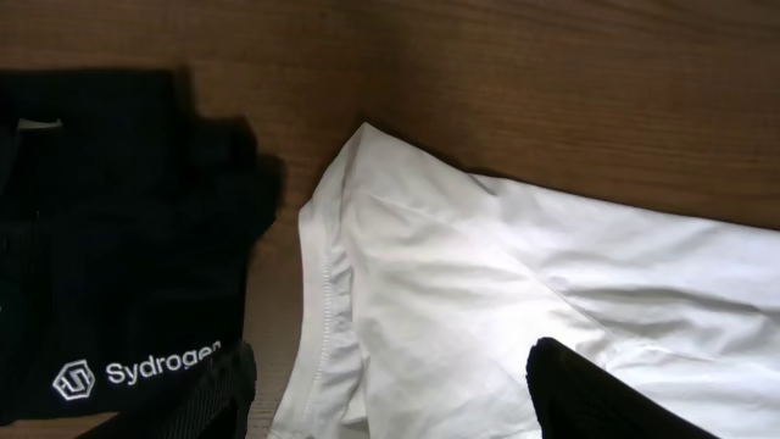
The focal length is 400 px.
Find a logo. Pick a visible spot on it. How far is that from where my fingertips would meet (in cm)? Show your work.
Where the fingertips would meet: pixel (389, 360), depth ≈ 9.5 cm
Logo: pixel (74, 382), depth ≈ 22.0 cm
Ahead = object depth - fingertip depth = 22.0 - 9.5 = 12.5 cm
Right of the fingertips ≈ -17.8 cm
Down from the fingertips ≈ 5.8 cm
Total distance = √(ahead² + right² + down²) = √(12.5² + (-17.8)² + 5.8²) = 22.5 cm
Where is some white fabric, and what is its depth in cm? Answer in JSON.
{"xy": [464, 264], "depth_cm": 29.4}
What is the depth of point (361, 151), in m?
0.30
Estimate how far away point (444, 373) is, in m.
0.28
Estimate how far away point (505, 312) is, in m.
0.29
